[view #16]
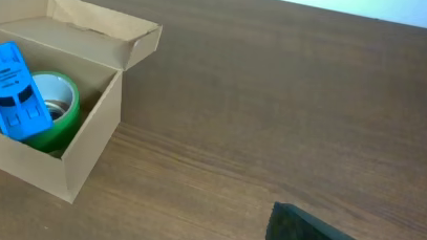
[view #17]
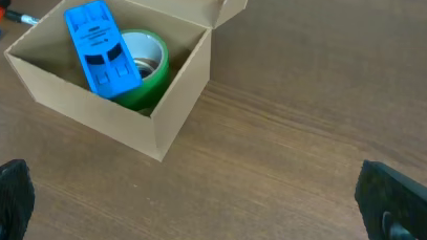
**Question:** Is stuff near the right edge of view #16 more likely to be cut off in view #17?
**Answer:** yes

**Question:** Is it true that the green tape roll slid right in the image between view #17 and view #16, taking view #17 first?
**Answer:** no

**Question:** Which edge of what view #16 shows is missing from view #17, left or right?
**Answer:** right

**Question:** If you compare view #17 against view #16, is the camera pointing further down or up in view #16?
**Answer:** up

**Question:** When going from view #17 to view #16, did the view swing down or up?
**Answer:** up

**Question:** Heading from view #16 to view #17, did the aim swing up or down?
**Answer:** down

